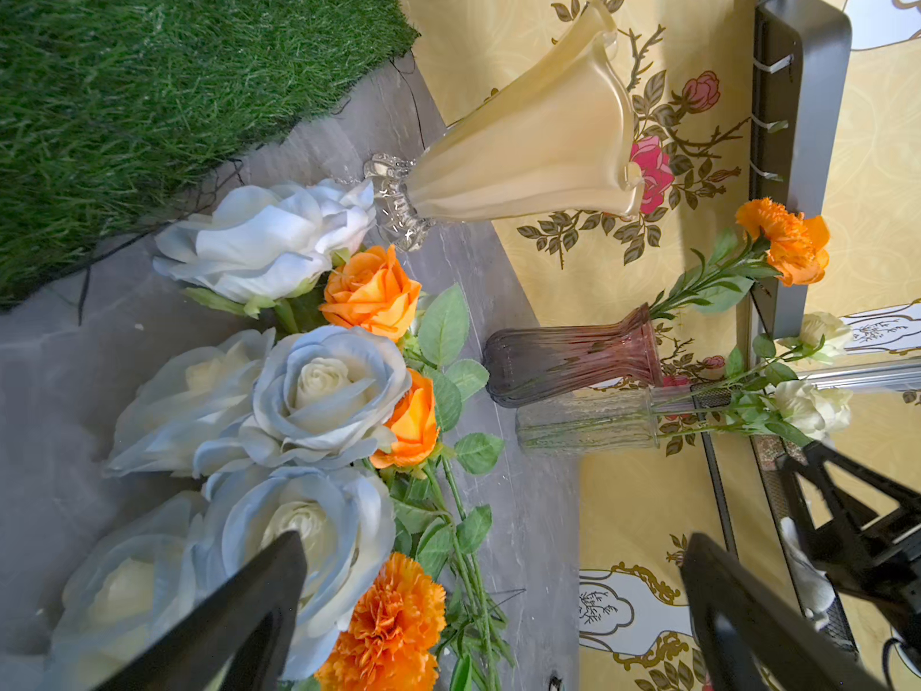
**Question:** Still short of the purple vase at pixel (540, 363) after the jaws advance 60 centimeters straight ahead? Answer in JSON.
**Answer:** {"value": false}

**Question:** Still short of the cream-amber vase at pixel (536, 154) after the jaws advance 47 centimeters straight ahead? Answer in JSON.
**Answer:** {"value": false}

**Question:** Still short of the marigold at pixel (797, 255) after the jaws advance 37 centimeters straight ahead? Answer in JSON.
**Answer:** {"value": false}

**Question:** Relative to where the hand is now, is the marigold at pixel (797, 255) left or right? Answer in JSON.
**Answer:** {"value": "right"}

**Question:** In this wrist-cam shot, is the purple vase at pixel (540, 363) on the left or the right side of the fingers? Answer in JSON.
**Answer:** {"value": "right"}

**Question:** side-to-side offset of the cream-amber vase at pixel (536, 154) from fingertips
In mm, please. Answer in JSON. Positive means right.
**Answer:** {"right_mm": 37}

